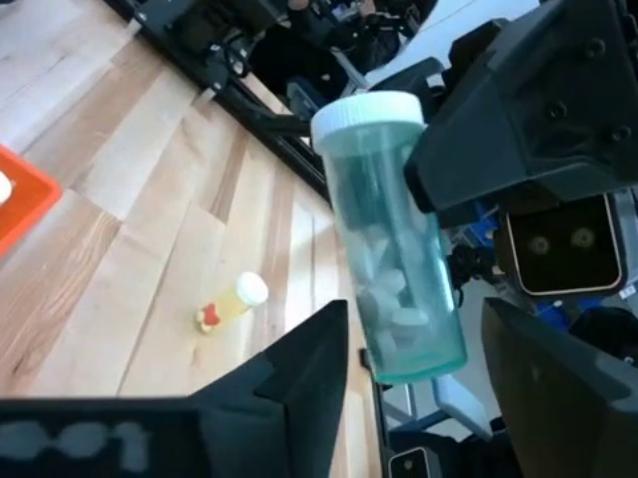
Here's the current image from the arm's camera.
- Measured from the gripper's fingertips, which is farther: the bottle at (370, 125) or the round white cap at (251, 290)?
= round white cap
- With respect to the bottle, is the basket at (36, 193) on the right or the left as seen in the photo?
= left
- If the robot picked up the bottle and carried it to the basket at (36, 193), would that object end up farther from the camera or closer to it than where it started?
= farther
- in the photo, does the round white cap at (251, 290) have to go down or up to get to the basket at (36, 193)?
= up
